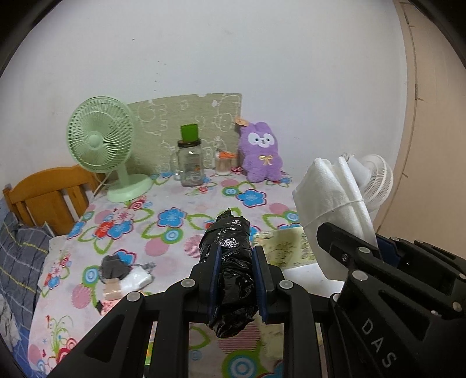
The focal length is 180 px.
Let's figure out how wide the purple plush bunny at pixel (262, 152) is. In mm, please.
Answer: 118mm
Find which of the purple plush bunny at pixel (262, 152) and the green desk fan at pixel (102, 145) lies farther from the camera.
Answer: the purple plush bunny
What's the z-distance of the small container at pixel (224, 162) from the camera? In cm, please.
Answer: 58.8cm
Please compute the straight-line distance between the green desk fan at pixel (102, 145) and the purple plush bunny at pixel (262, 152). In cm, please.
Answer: 46.5cm
